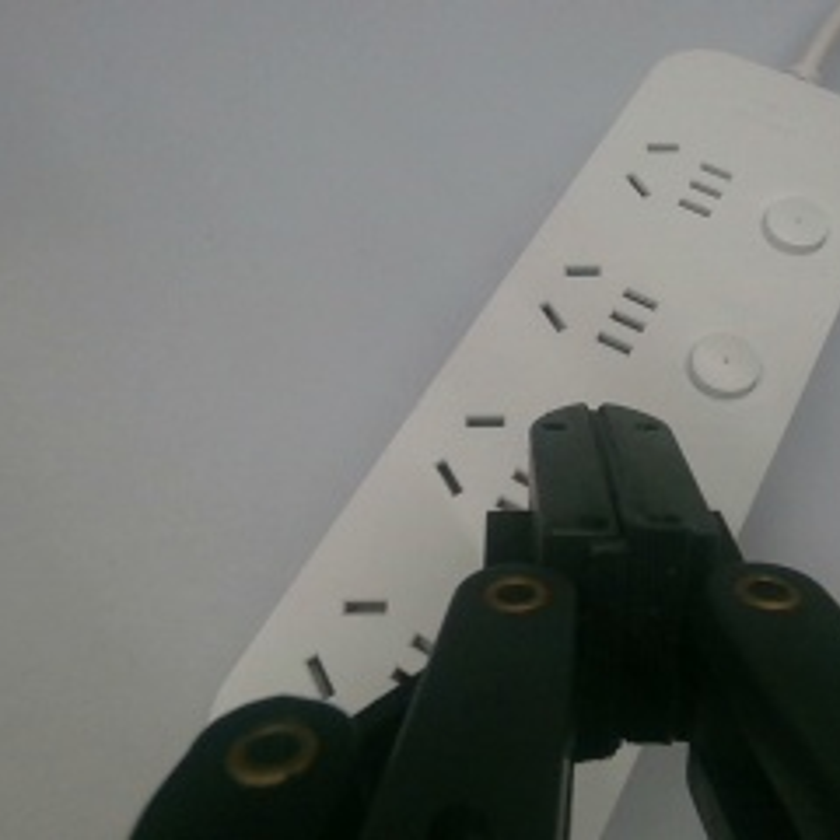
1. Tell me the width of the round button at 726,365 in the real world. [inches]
0.6 inches
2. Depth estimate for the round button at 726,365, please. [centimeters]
15.6 centimeters
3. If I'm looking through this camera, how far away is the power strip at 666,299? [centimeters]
16.4 centimeters
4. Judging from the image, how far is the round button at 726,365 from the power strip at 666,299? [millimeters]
20 millimeters
